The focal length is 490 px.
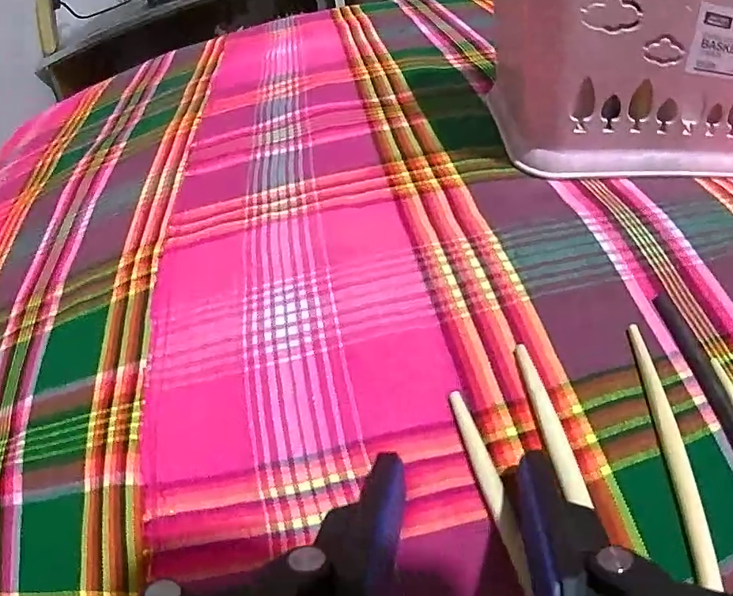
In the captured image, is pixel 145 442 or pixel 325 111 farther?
pixel 325 111

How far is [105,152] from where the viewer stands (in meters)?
0.30

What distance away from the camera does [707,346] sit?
131mm

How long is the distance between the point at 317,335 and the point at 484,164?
0.12m

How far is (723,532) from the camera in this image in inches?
3.64

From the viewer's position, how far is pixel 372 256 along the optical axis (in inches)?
7.13

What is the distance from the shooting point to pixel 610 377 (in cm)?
13.1

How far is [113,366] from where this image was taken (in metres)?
0.17

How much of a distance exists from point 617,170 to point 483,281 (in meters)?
0.10

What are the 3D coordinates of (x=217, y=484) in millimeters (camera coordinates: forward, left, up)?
(131, 45, -52)

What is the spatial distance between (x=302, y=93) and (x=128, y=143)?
12.7 centimetres

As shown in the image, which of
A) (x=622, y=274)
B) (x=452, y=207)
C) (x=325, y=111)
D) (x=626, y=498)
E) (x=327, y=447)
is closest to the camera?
(x=626, y=498)

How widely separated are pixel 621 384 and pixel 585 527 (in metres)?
0.07

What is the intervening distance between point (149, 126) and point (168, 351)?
222 mm

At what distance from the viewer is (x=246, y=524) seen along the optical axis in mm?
122

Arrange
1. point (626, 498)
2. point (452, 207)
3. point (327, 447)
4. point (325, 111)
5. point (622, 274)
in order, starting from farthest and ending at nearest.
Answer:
point (325, 111)
point (452, 207)
point (622, 274)
point (327, 447)
point (626, 498)

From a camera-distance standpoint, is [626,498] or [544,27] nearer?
[626,498]

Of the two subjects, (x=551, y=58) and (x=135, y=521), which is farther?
(x=551, y=58)

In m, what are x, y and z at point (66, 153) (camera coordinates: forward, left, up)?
(0.326, 0.246, 0.119)

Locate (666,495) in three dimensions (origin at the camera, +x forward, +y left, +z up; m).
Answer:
(0.104, -0.079, -0.053)

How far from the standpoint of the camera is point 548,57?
0.547 feet

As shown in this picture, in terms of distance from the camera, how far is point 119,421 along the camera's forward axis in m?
0.15

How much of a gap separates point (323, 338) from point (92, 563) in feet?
0.35
